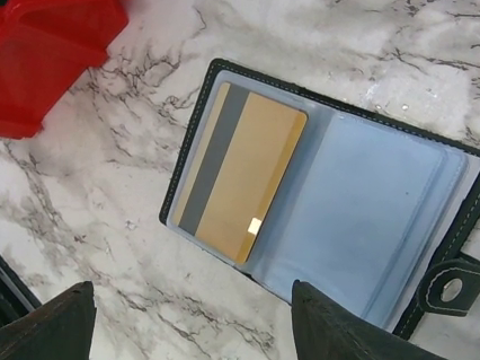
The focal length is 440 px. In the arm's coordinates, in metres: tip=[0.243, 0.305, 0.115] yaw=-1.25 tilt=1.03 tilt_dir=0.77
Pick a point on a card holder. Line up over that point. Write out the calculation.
Card holder: pixel (299, 185)
Spot straight below the gripper: (303, 274)
Error right in the image ≈ 0.000 m
Error up in the image ≈ 0.043 m
Image right, in the arm's axes = (cos(yaw), sin(yaw)) = (cos(-1.25), sin(-1.25)) = (0.315, -0.949)
Image up, in the arm's axes = (-sin(yaw), cos(yaw)) = (0.949, 0.315)
Move = error right × image right + error up × image up = 0.000 × (0.315, -0.949) + 0.043 × (0.949, 0.315) = (0.041, 0.014) m
Target = tip + move = (0.243, 0.305) + (0.041, 0.014) = (0.284, 0.319) m
Length of the move = √(0.041² + 0.014²) = 0.043 m
Already lined up (within 0.02 m)? 0.043 ≥ 0.02, so no
